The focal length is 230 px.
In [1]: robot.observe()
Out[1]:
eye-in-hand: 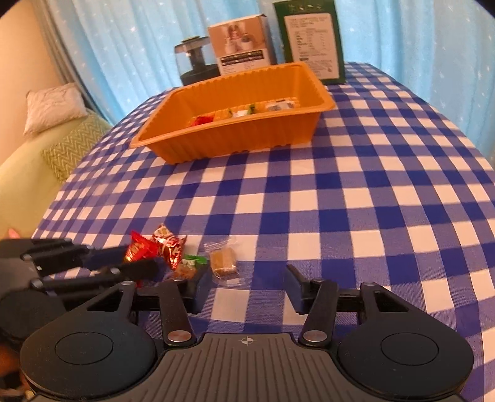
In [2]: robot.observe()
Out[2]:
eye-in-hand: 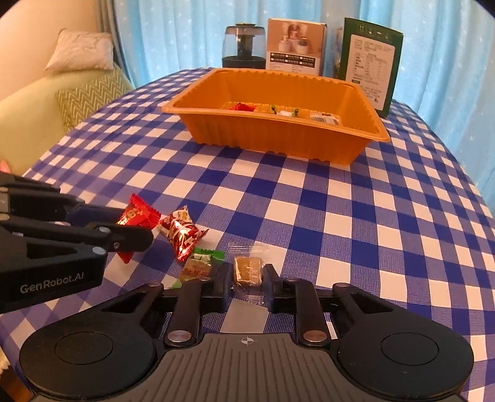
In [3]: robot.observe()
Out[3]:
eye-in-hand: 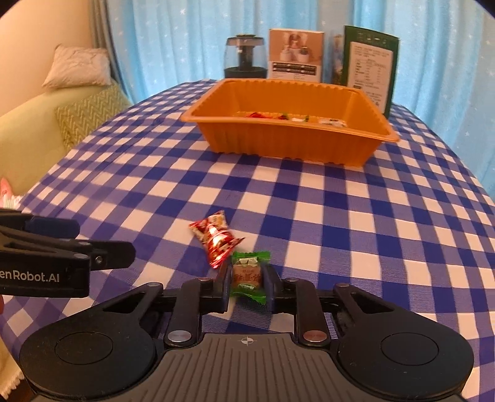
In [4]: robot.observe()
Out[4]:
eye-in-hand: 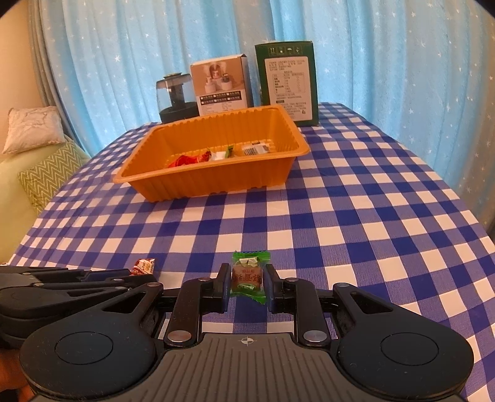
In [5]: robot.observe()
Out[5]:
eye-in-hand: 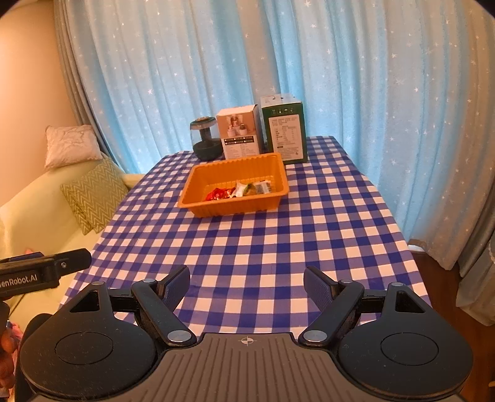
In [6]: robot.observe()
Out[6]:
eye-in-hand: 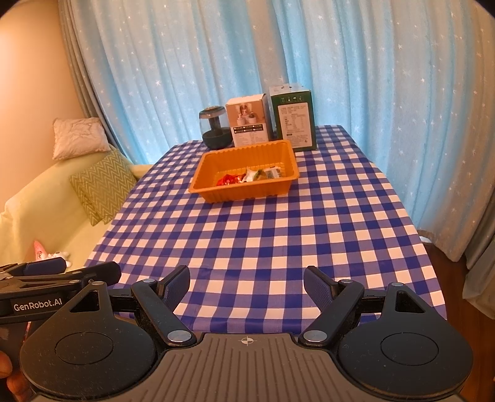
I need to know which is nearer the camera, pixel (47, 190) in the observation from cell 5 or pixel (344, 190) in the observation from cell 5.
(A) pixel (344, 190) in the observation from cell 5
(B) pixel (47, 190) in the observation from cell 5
(A)

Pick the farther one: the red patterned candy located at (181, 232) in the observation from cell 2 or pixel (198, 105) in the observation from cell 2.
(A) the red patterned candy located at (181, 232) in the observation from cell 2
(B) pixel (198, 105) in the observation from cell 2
(B)

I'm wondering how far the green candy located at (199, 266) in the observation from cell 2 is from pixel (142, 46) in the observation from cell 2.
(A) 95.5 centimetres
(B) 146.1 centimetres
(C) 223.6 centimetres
(B)

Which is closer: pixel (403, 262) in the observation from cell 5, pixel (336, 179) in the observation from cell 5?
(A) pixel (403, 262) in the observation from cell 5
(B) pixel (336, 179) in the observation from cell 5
(A)

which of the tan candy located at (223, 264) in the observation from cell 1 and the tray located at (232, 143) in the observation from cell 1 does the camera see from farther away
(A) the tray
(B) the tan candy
(A)

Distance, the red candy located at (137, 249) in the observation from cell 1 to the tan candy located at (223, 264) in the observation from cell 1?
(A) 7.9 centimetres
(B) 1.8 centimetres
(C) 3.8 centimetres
(A)

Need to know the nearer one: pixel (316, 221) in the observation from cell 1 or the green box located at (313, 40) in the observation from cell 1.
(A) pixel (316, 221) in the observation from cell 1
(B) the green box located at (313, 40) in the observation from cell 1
(A)

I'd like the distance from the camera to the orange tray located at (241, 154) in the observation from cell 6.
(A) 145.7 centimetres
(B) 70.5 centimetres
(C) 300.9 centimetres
(B)

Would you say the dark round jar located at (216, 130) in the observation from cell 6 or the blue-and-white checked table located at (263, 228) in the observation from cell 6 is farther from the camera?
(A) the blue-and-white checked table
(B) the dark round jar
(B)

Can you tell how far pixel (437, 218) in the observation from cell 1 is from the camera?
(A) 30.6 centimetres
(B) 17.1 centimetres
(B)

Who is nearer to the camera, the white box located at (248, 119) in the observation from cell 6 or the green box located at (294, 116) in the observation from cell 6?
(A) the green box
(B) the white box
(A)

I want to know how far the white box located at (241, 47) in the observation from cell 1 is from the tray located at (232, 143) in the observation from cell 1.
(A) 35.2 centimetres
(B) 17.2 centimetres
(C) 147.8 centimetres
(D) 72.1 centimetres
(A)

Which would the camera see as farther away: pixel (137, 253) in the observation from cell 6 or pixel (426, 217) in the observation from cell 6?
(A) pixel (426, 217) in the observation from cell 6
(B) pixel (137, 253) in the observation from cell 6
(A)

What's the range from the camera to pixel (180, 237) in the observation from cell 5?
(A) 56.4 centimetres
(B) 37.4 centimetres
(A)

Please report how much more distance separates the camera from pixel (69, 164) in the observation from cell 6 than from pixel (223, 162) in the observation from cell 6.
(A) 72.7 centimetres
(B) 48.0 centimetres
(B)

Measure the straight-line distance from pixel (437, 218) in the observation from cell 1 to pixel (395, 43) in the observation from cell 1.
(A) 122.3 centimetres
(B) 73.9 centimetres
(B)

